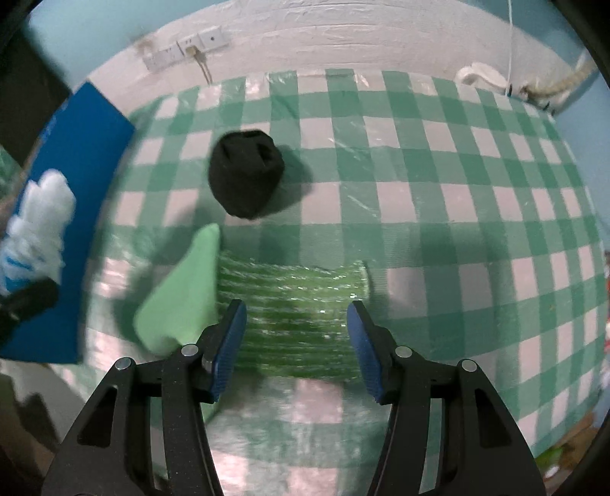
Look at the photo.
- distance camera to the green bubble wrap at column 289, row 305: 157 mm
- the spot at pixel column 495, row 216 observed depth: 150 mm
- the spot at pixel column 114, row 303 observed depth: 163 mm
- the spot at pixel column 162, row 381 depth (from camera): 58 mm
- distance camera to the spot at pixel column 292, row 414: 127 mm
